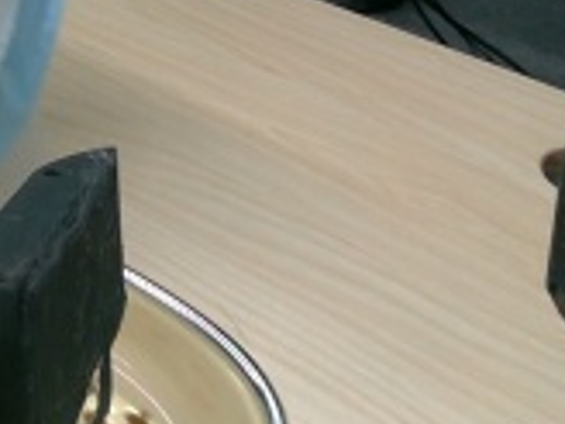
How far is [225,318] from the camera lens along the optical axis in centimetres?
35.3

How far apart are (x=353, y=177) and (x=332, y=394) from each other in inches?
5.80

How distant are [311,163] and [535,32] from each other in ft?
5.307

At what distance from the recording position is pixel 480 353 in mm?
348

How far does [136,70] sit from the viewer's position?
0.509 meters

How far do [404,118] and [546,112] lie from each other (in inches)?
3.89

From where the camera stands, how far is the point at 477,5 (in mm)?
1973

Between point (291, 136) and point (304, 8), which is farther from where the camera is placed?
point (304, 8)

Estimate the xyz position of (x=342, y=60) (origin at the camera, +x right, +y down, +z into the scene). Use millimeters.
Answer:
(43, -110, 535)

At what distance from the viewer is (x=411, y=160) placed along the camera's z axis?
1.483 feet

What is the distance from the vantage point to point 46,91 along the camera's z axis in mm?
484

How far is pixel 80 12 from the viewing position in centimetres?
56.6

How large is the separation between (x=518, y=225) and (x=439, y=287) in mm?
71

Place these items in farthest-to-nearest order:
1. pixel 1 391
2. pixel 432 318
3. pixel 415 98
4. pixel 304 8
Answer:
pixel 304 8
pixel 415 98
pixel 432 318
pixel 1 391

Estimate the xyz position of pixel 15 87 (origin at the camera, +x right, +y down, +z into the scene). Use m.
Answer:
(-0.102, -0.047, 0.281)

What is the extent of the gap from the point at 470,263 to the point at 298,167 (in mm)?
114

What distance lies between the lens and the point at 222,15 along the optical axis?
1.888 feet

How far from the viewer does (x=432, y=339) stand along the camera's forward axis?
35.2 centimetres

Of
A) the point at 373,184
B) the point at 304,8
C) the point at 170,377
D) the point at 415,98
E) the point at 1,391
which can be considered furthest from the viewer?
the point at 304,8

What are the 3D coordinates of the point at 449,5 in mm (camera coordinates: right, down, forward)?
(446, -552, 1964)

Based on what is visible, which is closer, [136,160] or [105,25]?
[136,160]

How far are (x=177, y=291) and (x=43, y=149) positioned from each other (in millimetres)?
138

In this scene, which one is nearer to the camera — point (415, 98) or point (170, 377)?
point (170, 377)
